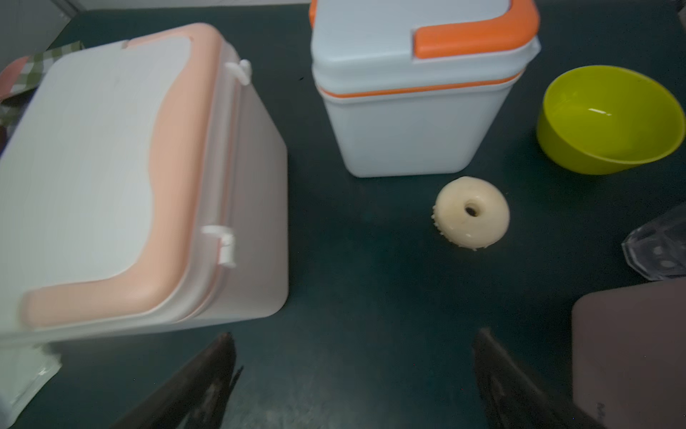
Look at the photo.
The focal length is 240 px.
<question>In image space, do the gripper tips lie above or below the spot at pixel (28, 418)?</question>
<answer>Above.</answer>
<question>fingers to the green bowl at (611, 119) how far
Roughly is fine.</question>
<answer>37cm.</answer>
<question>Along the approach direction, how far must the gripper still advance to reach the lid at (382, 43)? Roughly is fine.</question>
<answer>13cm.</answer>
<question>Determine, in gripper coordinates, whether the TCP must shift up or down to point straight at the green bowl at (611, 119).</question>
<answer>Up.</answer>
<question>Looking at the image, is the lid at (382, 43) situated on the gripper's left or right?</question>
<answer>Right.</answer>
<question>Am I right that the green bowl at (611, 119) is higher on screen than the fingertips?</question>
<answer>Yes.</answer>
